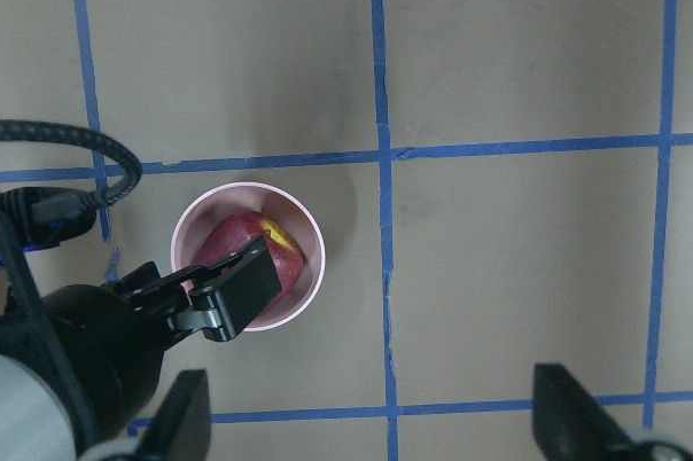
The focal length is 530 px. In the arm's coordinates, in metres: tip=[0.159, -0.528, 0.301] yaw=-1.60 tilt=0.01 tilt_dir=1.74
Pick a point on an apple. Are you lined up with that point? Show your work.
Apple: pixel (242, 226)
Where the gripper would land: (347, 218)
Error right in the image: about -0.082 m
Error up in the image: about 0.003 m
Image right, in the arm's axes = (cos(yaw), sin(yaw)) = (cos(-1.60), sin(-1.60)) = (-0.029, -1.000)
Image up, in the arm's axes = (-sin(yaw), cos(yaw)) = (1.000, -0.029)
Move = error right * image right + error up * image up = -0.082 * (-0.029, -1.000) + 0.003 * (1.000, -0.029) = (0.005, 0.082) m
New position = tip + move = (0.159, -0.528) + (0.005, 0.082) = (0.164, -0.446) m
Length of the move = sqrt(0.005^2 + 0.082^2) = 0.082 m
Lined up (within 0.02 m)? 0.082 >= 0.02, so no
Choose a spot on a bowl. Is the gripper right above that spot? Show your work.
Bowl: pixel (232, 197)
Where the gripper would land: (347, 218)
Error right in the image: about -0.092 m
Error up in the image: about 0.024 m
Image right, in the arm's axes = (cos(yaw), sin(yaw)) = (cos(-1.60), sin(-1.60)) = (-0.029, -1.000)
Image up, in the arm's axes = (-sin(yaw), cos(yaw)) = (1.000, -0.029)
Move = error right * image right + error up * image up = -0.092 * (-0.029, -1.000) + 0.024 * (1.000, -0.029) = (0.027, 0.091) m
New position = tip + move = (0.159, -0.528) + (0.027, 0.091) = (0.186, -0.437) m
Length of the move = sqrt(0.027^2 + 0.091^2) = 0.095 m
Lined up (within 0.02 m)? 0.095 >= 0.02, so no
